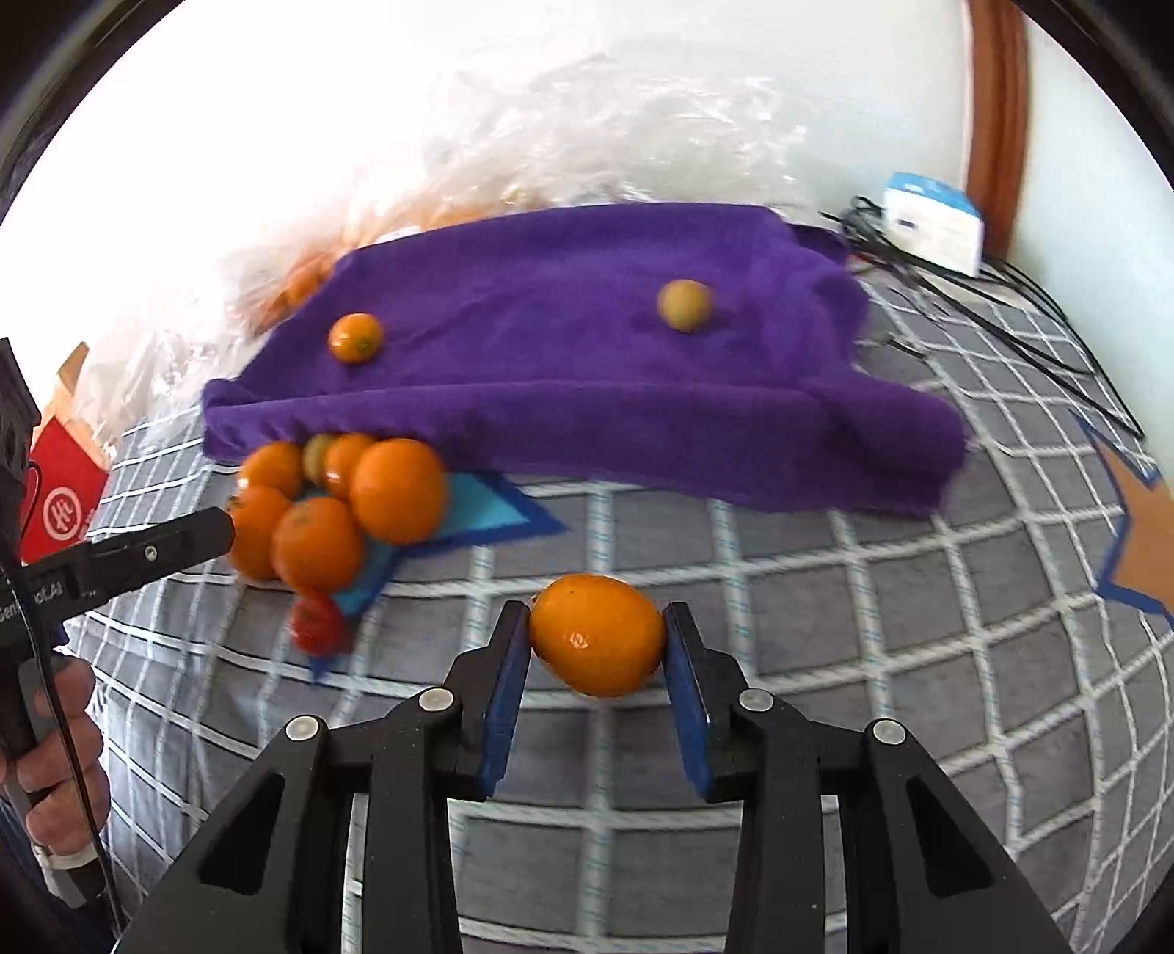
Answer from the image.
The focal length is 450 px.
> Report the depth value at the purple towel near (527, 352).
[A] 144 millimetres [B] 218 millimetres [C] 500 millimetres [D] 330 millimetres
B
> Identify the one closer to the camera: the small orange fruit near (596, 630) or the dull yellow fruit near (682, 303).
[A] the small orange fruit [B] the dull yellow fruit
A
> How wide is the small orange fruit near (596, 630) from the gripper's point of view?
[A] 34 millimetres [B] 16 millimetres
A
